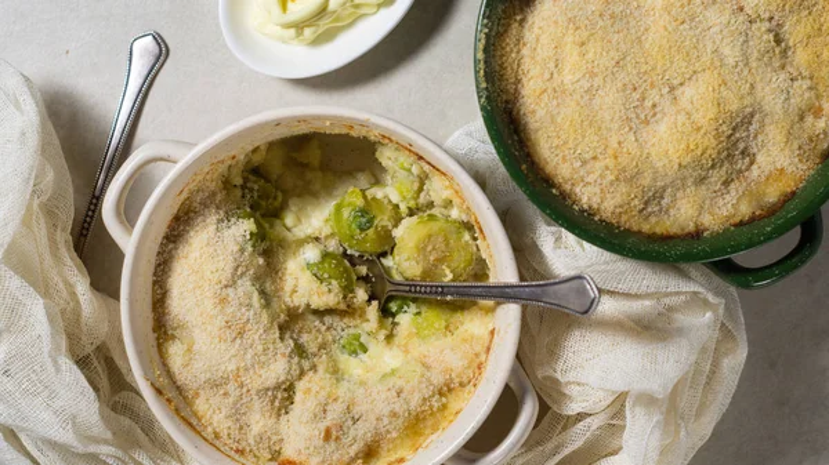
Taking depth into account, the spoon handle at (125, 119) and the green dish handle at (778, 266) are 387 millimetres apart.
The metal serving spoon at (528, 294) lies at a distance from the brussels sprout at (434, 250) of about 62 millimetres.
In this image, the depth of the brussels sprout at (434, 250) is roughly 723 millimetres.
